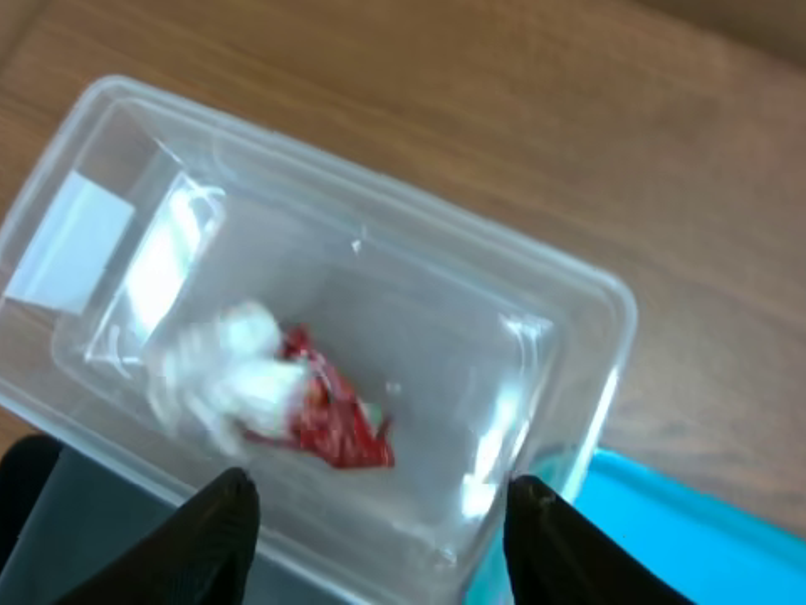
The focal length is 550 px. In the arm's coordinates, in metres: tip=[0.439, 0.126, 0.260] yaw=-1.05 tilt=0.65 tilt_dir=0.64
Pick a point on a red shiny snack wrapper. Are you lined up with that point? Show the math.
Red shiny snack wrapper: pixel (333, 412)
Spot straight below the gripper: (418, 432)
Error right in the image: about -0.050 m
Error up in the image: about 0.013 m
Image right, in the arm's axes = (cos(yaw), sin(yaw)) = (cos(-1.05), sin(-1.05)) = (0.498, -0.867)
Image up, in the arm's axes = (-sin(yaw), cos(yaw)) = (0.867, 0.498)
Move = error right * image right + error up * image up = -0.050 * (0.498, -0.867) + 0.013 * (0.867, 0.498) = (-0.014, 0.050) m
New position = tip + move = (0.439, 0.126) + (-0.014, 0.050) = (0.425, 0.176) m
Distance to move = sqrt((-0.014)^2 + 0.050^2) = 0.052 m
Lined up (within 0.02 m)? 0.052 >= 0.02, so no
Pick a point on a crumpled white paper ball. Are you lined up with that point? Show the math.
Crumpled white paper ball: pixel (222, 373)
Spot straight below the gripper: (418, 432)
Error right in the image: about -0.110 m
Error up in the image: about 0.033 m
Image right, in the arm's axes = (cos(yaw), sin(yaw)) = (cos(-1.05), sin(-1.05)) = (0.498, -0.867)
Image up, in the arm's axes = (-sin(yaw), cos(yaw)) = (0.867, 0.498)
Move = error right * image right + error up * image up = -0.110 * (0.498, -0.867) + 0.033 * (0.867, 0.498) = (-0.026, 0.112) m
New position = tip + move = (0.439, 0.126) + (-0.026, 0.112) = (0.413, 0.238) m
Distance to move = sqrt((-0.026)^2 + 0.112^2) = 0.115 m
Lined up (within 0.02 m)? 0.115 >= 0.02, so no
